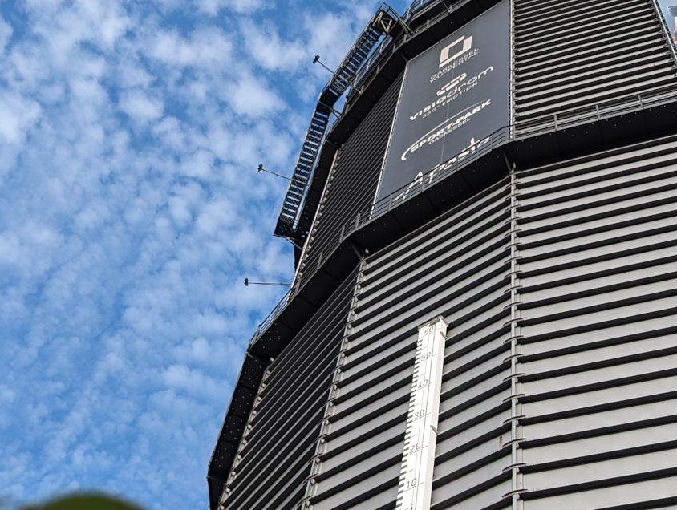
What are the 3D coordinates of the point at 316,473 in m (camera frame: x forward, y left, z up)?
(13.19, 0.27, -2.75)

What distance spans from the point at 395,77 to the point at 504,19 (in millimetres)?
3373

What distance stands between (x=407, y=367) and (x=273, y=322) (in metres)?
5.89

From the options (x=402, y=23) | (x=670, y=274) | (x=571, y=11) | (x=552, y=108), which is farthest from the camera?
(x=402, y=23)

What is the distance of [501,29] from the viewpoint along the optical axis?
2111cm

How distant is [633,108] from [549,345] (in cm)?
508

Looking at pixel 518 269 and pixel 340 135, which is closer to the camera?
pixel 518 269

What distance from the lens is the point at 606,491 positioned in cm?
1011

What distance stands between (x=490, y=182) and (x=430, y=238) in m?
1.28

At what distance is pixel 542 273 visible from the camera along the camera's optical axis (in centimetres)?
1355

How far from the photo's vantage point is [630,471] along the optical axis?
10136 mm

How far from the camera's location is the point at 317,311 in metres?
18.7

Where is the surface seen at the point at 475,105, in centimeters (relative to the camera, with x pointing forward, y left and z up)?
(1852, -242, 262)

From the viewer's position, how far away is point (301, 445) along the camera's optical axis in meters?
14.7

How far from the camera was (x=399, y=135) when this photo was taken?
20110 millimetres

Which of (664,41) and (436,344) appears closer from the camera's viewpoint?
(436,344)

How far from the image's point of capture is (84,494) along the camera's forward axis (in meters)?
1.07

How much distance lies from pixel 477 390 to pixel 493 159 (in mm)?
5034

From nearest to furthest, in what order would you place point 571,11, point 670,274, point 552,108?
point 670,274, point 552,108, point 571,11

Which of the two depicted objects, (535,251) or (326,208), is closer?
(535,251)

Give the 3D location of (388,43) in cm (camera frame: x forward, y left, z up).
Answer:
(2599, -126, 514)

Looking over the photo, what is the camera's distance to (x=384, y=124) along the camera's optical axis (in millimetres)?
22351

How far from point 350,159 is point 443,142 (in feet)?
18.8
